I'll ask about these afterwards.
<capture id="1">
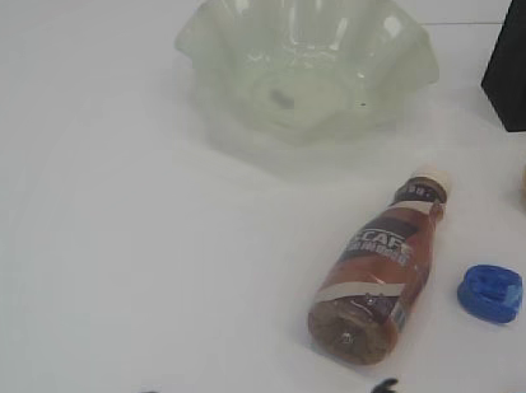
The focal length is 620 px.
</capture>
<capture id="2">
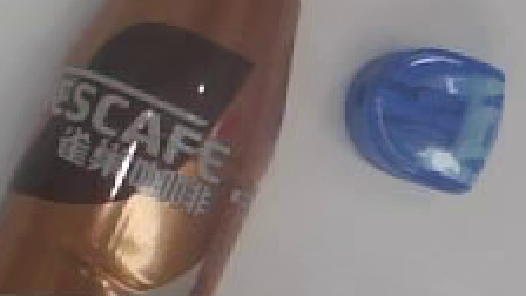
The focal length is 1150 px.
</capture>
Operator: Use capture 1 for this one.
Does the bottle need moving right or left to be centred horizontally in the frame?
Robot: left
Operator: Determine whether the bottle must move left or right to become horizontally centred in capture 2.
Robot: right
